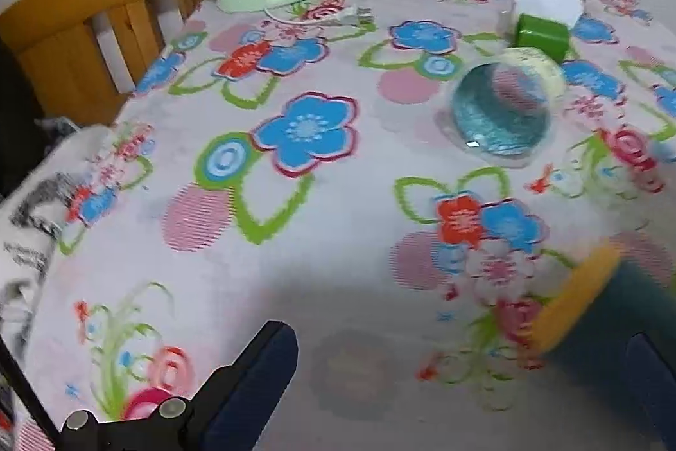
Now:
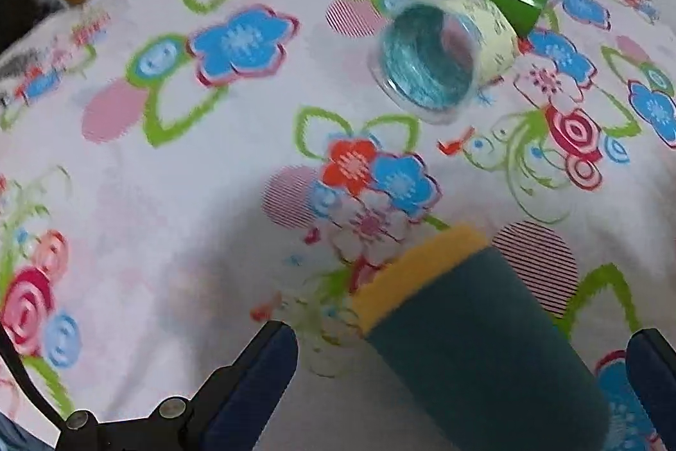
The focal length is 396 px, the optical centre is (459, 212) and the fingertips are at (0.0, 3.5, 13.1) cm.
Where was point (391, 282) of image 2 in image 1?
[563, 308]
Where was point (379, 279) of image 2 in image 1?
[550, 309]
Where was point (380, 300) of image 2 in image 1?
[555, 327]
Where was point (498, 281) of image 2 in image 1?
[641, 282]
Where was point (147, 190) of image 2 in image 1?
[265, 287]
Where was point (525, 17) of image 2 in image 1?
[556, 53]
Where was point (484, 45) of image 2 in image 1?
[547, 89]
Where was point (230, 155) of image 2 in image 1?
[343, 237]
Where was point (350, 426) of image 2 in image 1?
[535, 446]
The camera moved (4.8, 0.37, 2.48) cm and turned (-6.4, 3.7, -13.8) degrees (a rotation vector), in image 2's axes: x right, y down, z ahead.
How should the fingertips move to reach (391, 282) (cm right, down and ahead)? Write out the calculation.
In image 1: (563, 308)
Lens distortion: small
With the camera's turn undone = (563, 308) rotated by (6.4, -3.7, 13.8) degrees = (515, 280)
Shift in x = 515 - 391 = 124 px
Pixels from centre = 515 - 459 = 56 px
Depth = (focal length * move right - pixels from centre * move ahead) / shift = (396 * 4.8 - 56 * 2.48) / 124 = (1900.8 - 138.88) / 124 = 1761.92 / 124 = 14.2 cm
Right of the camera = (x - centre x) * depth / focal length = (391 - 459) * 14.2 / 396 = -2.4 cm
Down from the camera = (y - centre y) * depth / focal length = (282 - 212) * 14.2 / 396 = 2.5 cm
Offset = (right, down, depth) - fingertips = (-2.4, 2.5, 14.2) - (0.0, 3.5, 13.1) = (-2.4, -1.0, 1.1) cm
Between the fingers? maybe
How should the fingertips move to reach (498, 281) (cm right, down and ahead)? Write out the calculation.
In image 1: (641, 282)
Lens distortion: too large to triangulate
Estimated depth ~ 13.6 cm
Right of the camera = (x - centre x) * depth / focal length = (498 - 459) * 13.6 / 396 = 1.3 cm
Down from the camera = (y - centre y) * depth / focal length = (281 - 212) * 13.6 / 396 = 2.4 cm
Offset = (right, down, depth) - fingertips = (1.3, 2.4, 13.6) - (0.0, 3.5, 13.1) = (1.3, -1.1, 0.5) cm
Between the fingers? maybe
